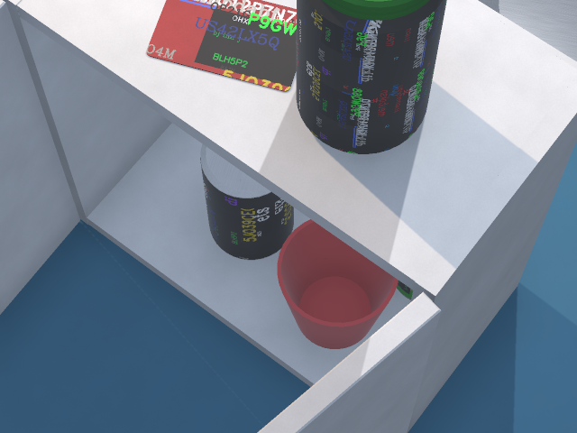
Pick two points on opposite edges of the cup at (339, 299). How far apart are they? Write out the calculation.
Actual span: about 8.1 cm
Endpoints: (279, 258), (373, 323)
Apparent span = sqrt((373 - 279)^2 + (323 - 258)^2) = 114 px
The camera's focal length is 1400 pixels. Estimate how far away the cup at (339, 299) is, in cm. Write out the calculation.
Distance from the camera = focal length * actual span / apparent span = 1400 * 8.1 / 114 = 99.5 cm
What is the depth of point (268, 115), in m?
0.78
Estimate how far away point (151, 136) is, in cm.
110.5
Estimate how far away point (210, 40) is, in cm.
80.3
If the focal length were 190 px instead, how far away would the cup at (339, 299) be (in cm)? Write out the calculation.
Distance from the camera = focal length * actual span / apparent span = 190 * 8.1 / 114 = 13.5 cm
